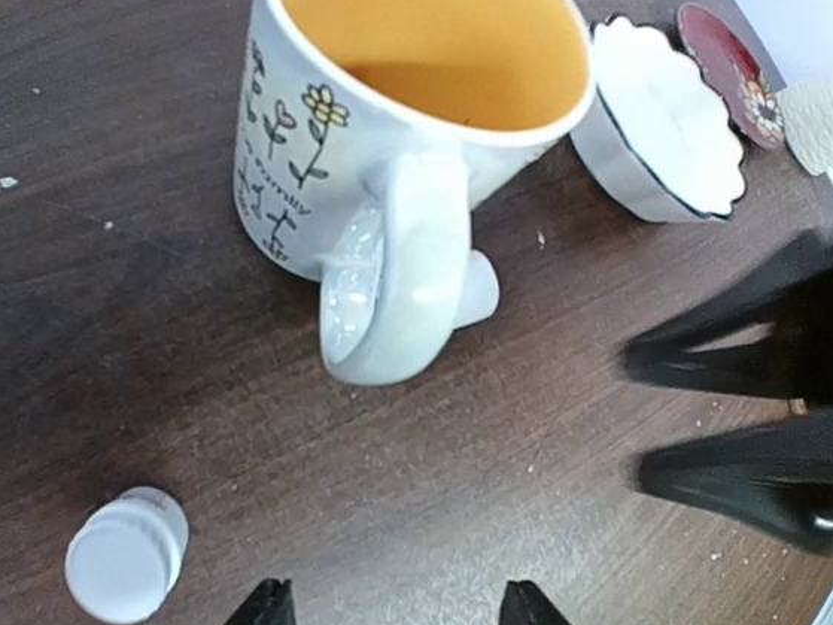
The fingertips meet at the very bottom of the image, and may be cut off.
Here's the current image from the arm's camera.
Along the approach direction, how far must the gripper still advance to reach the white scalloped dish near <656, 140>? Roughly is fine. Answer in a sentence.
To be level with the white scalloped dish near <656, 140>, the gripper must still advance 25 centimetres.
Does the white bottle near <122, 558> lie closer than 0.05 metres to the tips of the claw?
no
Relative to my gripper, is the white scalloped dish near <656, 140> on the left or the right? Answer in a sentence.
The white scalloped dish near <656, 140> is positioned to the gripper's right.
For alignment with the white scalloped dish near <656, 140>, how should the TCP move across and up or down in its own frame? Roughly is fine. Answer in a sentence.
To center the white scalloped dish near <656, 140> on the tool axis, the gripper moves 17 centimetres to the right and 9 centimetres up.
